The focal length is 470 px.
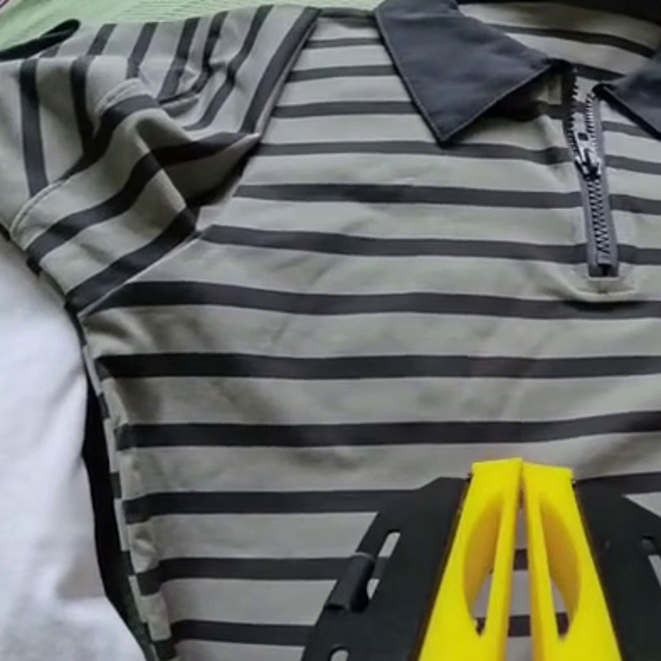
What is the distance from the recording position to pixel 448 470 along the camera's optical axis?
0.253m

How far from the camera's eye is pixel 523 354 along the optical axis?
26.5cm

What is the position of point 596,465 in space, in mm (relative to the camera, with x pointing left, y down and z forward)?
(-149, 72, 231)

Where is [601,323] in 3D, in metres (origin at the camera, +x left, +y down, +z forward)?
(-0.161, -0.012, 0.261)

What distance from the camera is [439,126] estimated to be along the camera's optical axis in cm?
32.4

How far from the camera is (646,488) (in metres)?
0.217

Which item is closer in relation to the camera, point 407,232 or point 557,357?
point 557,357

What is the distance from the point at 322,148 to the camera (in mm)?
336

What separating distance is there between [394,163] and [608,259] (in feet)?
0.505

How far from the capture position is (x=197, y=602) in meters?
0.259

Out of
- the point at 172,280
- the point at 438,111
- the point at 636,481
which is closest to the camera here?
the point at 636,481

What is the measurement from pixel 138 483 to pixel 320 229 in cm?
18.0

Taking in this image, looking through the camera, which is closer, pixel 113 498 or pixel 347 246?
pixel 113 498

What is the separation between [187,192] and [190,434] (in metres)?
0.147

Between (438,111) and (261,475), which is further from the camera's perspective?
(438,111)

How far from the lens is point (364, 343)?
285mm

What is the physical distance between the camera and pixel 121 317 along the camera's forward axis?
266 millimetres

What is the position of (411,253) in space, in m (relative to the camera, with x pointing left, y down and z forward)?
(-0.047, -0.048, 0.299)

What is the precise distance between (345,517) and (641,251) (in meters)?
0.253

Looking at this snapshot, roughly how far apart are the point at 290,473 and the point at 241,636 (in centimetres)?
10.2

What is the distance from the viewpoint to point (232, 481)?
10.76 inches

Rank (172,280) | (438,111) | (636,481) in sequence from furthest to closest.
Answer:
(438,111) → (172,280) → (636,481)

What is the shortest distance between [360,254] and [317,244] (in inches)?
1.11
